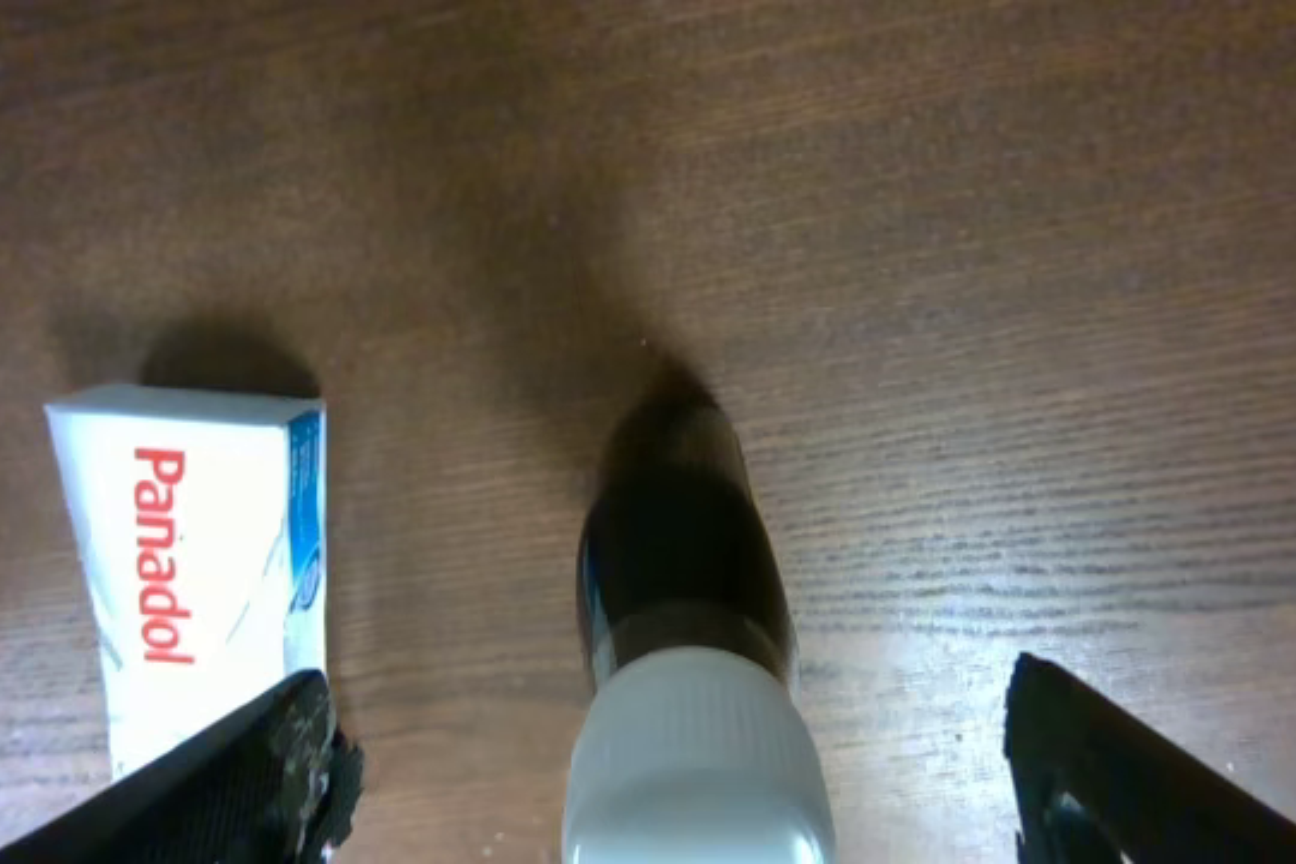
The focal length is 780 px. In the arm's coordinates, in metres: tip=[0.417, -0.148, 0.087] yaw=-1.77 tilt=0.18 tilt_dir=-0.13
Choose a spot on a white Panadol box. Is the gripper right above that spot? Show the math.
White Panadol box: at (193, 464)
Going straight down, the gripper lands at: (639, 715)
Gap right in the picture ≈ -0.092 m
Gap up in the picture ≈ 0.011 m
Picture right, in the arm's axes = (cos(yaw), sin(yaw)) = (cos(-1.77), sin(-1.77)) = (-0.198, -0.980)
Picture up, in the arm's axes = (-sin(yaw), cos(yaw)) = (0.980, -0.198)
Move = gap right · picture right + gap up · picture up = -0.092 · (-0.198, -0.980) + 0.011 · (0.980, -0.198) = (0.029, 0.088) m
New position = tip + move = (0.417, -0.148) + (0.029, 0.088) = (0.446, -0.060) m
Distance to move = √(0.029² + 0.088²) = 0.093 m
Lined up (within 0.02 m)? 0.093 ≥ 0.02, so no
